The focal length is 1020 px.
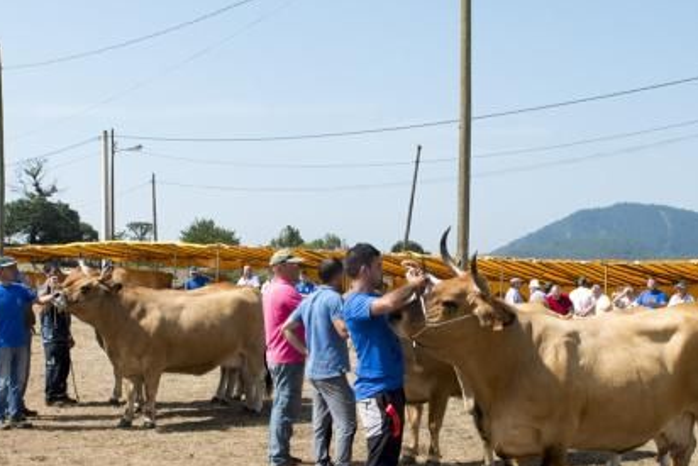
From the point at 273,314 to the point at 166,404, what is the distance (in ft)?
15.7

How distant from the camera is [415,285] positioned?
6996 millimetres

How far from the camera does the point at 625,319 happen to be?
26.3ft

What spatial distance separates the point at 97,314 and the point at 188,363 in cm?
130

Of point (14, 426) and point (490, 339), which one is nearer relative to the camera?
point (490, 339)

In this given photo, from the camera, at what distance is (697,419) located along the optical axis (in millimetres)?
8141

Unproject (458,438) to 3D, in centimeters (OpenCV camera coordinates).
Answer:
(130, 245, 1197)

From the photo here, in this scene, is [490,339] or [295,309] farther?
[295,309]

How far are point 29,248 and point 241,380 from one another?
31007 millimetres

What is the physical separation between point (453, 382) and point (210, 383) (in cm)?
760

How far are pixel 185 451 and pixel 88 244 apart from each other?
30008 millimetres

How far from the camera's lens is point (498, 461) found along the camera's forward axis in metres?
9.80

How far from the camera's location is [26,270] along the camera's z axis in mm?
46579

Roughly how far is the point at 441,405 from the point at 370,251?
3.43m

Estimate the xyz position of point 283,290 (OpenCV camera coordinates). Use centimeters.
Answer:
(-64, 58, 999)

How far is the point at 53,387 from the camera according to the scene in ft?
45.5

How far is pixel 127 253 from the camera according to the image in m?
38.3

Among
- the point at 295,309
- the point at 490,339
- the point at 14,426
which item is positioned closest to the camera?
the point at 490,339

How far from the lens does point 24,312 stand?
38.8 ft

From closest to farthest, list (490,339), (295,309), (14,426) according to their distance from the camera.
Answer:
1. (490,339)
2. (295,309)
3. (14,426)

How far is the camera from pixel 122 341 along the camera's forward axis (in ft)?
39.9

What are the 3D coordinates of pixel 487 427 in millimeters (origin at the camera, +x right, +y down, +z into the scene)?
(1045, 1480, 7610)
